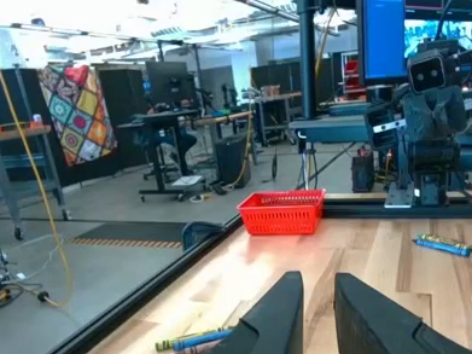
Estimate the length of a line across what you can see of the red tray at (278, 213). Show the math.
Real size ≈ 14.7 cm
Edge pixels: (240, 213), (321, 211)
Size in pixels = √((321 - 240)² + (213 - 211)²) = 81 px
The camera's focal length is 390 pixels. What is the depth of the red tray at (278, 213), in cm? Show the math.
Depth = focal length · real size / size in pixels = 390 · 14.7 / 81 = 70.8 cm
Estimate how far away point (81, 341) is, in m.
0.432
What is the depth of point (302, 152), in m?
1.316
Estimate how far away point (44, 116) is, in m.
4.724
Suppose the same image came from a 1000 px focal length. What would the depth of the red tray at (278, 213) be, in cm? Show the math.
Depth = focal length · real size / size in pixels = 1000 · 14.7 / 81 = 181.5 cm
